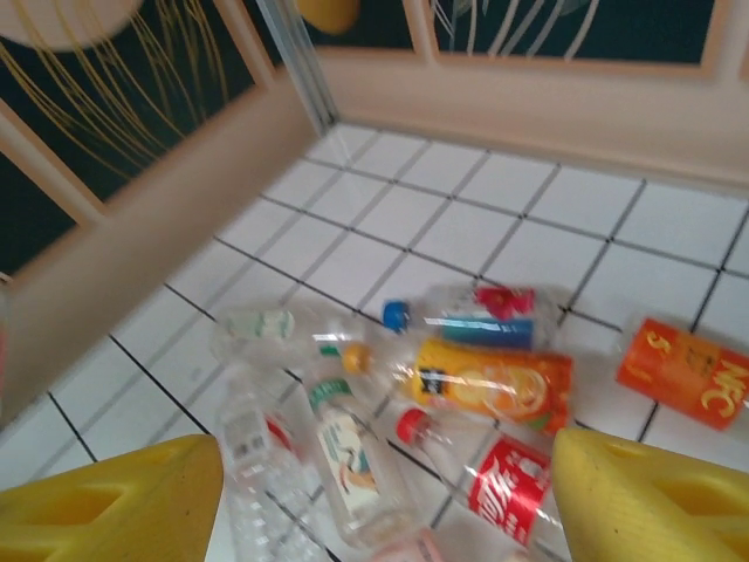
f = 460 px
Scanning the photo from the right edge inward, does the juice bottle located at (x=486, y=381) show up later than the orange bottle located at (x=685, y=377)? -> yes
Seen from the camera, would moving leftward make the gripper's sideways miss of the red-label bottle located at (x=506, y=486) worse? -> yes
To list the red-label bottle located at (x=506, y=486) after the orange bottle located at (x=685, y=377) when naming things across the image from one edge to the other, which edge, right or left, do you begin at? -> right
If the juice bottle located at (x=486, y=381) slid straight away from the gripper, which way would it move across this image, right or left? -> right
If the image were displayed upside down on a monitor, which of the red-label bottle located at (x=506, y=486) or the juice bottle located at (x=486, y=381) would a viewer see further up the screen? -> the red-label bottle
